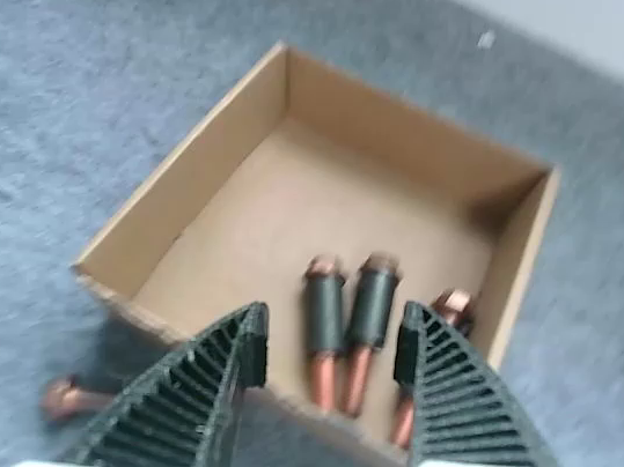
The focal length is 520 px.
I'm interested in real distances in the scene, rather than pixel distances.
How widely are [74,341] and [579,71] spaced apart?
0.355 metres

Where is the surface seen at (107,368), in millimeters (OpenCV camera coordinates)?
(-87, 57, 225)

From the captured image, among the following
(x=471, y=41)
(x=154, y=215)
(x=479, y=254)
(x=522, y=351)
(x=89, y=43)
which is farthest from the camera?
(x=471, y=41)

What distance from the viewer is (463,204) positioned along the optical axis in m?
0.285

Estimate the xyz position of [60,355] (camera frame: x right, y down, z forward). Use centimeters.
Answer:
(-10.7, 5.2, 22.5)

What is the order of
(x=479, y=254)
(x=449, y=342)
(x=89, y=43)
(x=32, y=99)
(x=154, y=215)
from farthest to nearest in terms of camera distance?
(x=89, y=43)
(x=32, y=99)
(x=479, y=254)
(x=154, y=215)
(x=449, y=342)

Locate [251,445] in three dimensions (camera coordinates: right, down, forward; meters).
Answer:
(-0.024, 0.086, 0.215)

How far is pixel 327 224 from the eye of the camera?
0.269 meters

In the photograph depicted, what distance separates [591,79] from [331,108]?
0.200 m

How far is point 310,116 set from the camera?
0.961 feet

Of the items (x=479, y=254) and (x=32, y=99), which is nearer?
(x=479, y=254)

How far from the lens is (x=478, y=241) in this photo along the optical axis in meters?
0.274

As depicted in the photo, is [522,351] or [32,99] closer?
[522,351]

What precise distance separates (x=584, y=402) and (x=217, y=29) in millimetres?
299

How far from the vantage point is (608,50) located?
352 millimetres

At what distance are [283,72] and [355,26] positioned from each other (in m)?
0.116

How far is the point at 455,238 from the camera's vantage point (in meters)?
0.273

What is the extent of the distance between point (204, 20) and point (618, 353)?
310mm

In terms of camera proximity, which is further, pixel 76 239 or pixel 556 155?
pixel 556 155

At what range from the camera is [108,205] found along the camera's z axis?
265 millimetres

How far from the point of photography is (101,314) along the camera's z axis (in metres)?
0.235

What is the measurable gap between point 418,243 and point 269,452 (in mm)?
124

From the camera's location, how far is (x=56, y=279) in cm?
24.2
